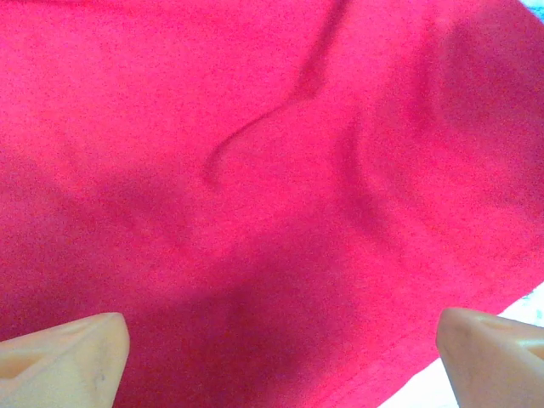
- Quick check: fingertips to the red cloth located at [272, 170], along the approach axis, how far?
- 99 millimeters
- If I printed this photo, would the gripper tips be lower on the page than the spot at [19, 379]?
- no
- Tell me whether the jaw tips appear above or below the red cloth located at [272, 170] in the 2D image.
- below
